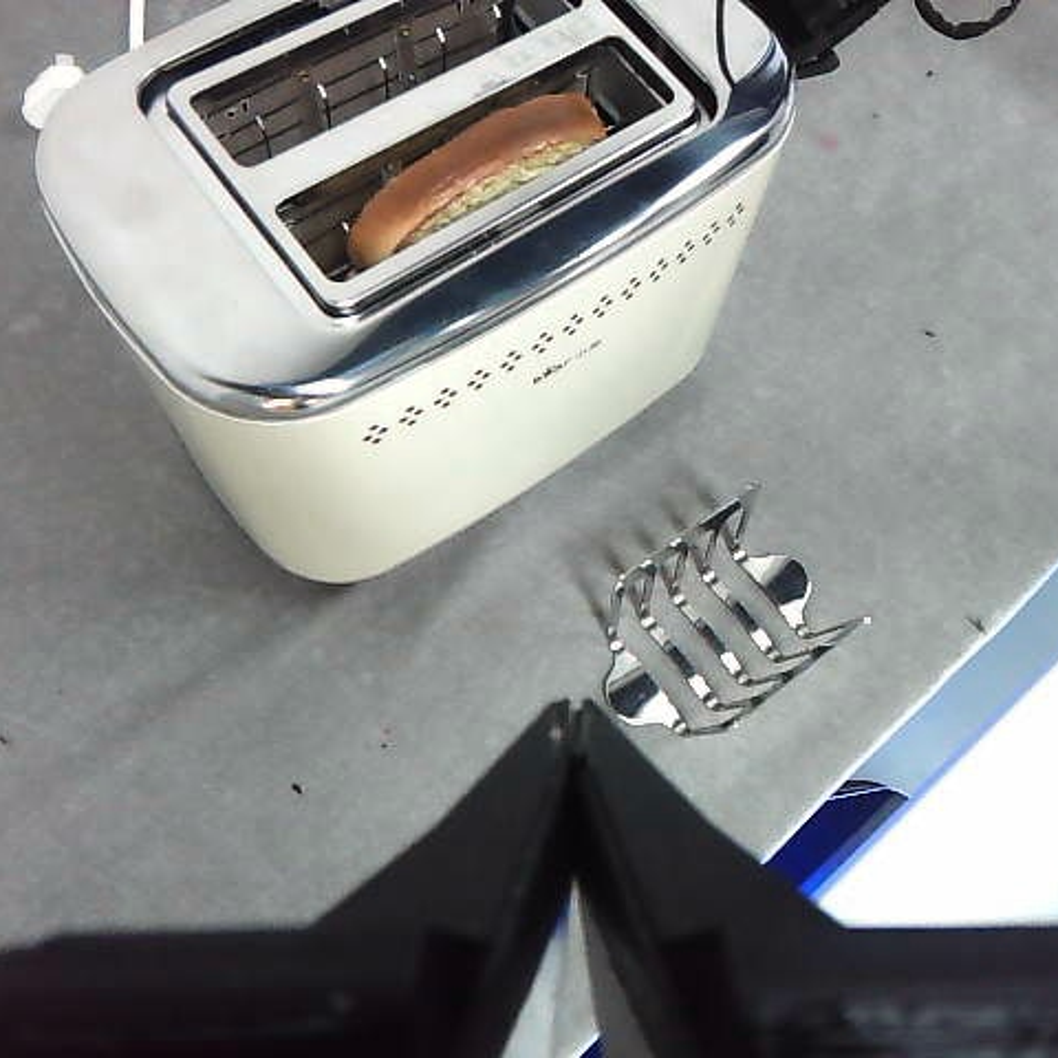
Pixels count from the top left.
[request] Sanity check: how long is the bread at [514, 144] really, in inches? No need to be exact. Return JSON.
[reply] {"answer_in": 4}
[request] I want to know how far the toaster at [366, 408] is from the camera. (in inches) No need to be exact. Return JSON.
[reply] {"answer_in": 12}
